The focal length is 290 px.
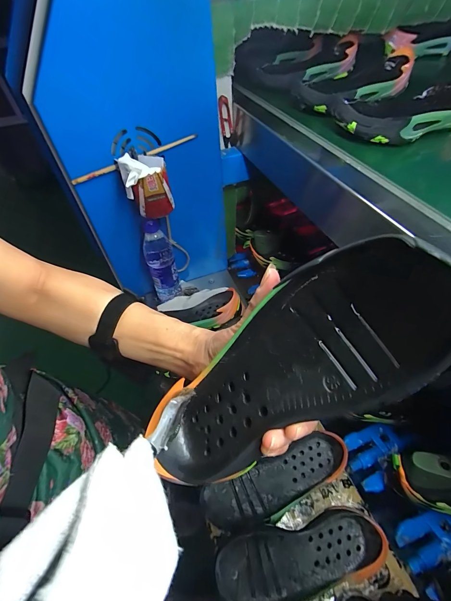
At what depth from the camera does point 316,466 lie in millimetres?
474

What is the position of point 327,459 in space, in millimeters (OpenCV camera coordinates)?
(169, 265, 477)

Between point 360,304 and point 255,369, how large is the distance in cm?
9.1

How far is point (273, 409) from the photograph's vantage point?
0.21 m

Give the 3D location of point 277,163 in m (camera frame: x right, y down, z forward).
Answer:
(0.084, -0.222, 0.465)

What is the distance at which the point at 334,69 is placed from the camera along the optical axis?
0.58 m

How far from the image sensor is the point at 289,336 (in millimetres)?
213

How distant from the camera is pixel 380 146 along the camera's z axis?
0.41 metres

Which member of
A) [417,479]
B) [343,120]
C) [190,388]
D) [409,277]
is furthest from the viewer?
[417,479]

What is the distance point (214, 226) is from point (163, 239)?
0.16 m

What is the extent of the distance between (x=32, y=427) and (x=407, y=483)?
1.682 ft

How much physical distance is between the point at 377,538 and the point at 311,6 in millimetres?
832

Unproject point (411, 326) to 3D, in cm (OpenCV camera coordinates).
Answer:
(9.9, 1.4, 15.3)

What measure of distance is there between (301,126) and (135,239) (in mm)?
388

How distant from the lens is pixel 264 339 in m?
0.22

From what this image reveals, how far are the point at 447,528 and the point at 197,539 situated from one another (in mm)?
800

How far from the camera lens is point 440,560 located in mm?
428

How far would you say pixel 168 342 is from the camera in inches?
11.35

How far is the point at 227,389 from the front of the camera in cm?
23.7

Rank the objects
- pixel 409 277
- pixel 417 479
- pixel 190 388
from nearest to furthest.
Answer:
pixel 409 277
pixel 190 388
pixel 417 479

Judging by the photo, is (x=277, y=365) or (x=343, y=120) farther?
(x=343, y=120)

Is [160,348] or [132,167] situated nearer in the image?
[160,348]
